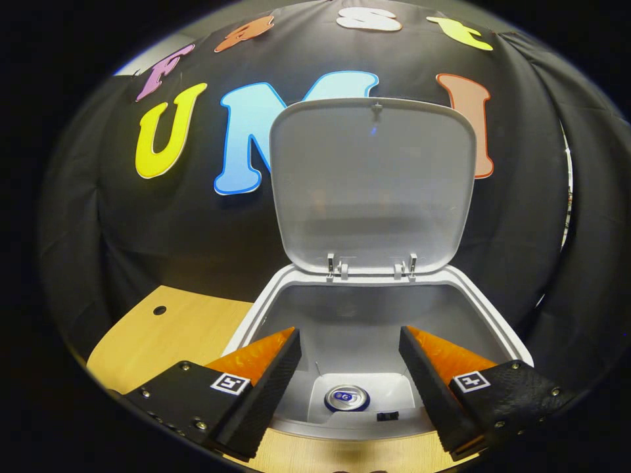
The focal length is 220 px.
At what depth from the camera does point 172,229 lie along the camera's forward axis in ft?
1.702

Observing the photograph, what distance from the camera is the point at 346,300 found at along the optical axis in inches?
9.44

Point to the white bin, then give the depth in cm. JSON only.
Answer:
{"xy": [491, 332], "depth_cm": 10.8}

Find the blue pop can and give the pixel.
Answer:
(347, 397)

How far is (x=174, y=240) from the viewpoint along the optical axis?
1.748 feet

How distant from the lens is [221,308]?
21.99 inches

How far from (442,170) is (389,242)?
0.323 ft

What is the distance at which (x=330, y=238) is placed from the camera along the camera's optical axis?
0.213 metres

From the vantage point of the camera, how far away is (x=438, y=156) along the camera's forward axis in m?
0.153

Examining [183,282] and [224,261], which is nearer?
[224,261]

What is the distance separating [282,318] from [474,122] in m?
0.565

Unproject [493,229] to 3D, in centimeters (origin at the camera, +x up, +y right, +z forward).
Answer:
(2.5, 46.0, 40.1)

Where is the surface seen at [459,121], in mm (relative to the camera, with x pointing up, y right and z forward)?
(123, 125, 131)

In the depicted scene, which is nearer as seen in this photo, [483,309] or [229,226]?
[483,309]

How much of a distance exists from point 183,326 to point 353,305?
52.6cm

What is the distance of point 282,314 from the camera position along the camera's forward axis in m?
0.214

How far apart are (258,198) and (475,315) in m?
0.439

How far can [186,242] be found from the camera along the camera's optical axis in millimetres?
527

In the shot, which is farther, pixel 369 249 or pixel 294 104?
pixel 369 249
